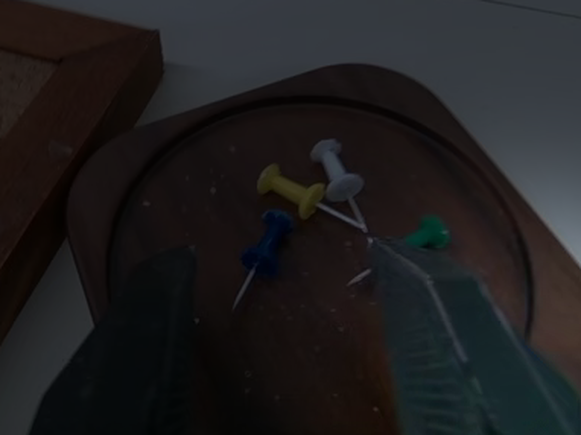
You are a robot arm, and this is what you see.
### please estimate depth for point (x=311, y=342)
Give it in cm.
Roughly 11.1 centimetres

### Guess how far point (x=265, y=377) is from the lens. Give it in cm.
Roughly 10.7 centimetres

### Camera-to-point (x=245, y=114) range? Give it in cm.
Roughly 14.0 centimetres

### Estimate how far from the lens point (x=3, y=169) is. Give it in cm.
Roughly 12.1 centimetres

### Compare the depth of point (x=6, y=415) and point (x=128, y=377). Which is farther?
Point (x=6, y=415)

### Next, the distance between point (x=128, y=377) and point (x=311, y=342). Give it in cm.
Roughly 5.3 centimetres

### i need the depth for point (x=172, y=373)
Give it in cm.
Roughly 6.6 centimetres

